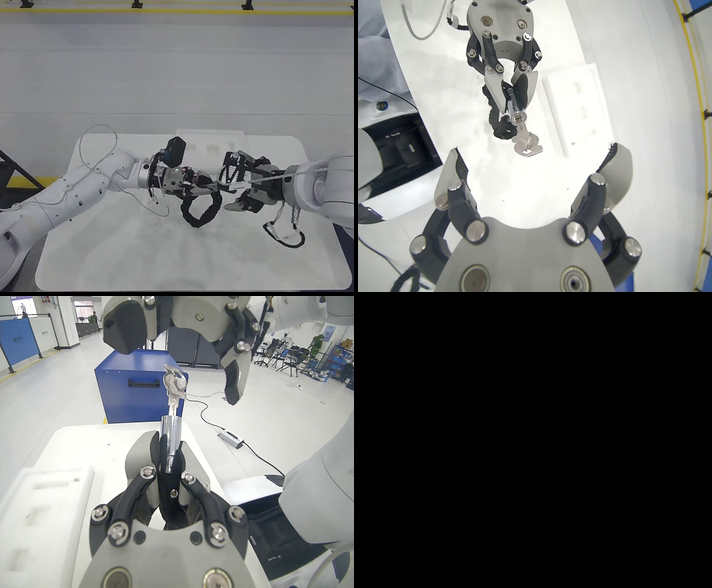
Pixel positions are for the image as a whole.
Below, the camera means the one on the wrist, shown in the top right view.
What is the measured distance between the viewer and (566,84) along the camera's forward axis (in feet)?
1.474

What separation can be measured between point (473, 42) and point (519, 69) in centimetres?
5.5

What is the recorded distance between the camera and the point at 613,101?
1.284 m

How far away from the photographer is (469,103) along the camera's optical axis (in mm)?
410

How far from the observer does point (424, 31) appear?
0.356 m

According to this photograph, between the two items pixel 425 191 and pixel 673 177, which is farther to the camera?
pixel 673 177

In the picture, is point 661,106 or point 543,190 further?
point 661,106

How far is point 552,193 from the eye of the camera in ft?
1.682

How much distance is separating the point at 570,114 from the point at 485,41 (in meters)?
0.382

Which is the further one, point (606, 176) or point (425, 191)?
point (425, 191)

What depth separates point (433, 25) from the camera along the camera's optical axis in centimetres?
36.0

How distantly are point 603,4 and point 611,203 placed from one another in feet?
6.400

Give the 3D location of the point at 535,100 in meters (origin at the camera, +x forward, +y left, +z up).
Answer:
(0.463, -0.013, 0.149)

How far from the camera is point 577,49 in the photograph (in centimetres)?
48.5

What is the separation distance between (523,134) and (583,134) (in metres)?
0.406

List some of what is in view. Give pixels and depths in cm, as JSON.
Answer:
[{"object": "white foam tray", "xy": [579, 110], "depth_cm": 47.6}]

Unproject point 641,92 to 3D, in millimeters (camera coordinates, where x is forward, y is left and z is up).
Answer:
(1377, -1221, 557)

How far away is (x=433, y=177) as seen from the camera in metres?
0.615
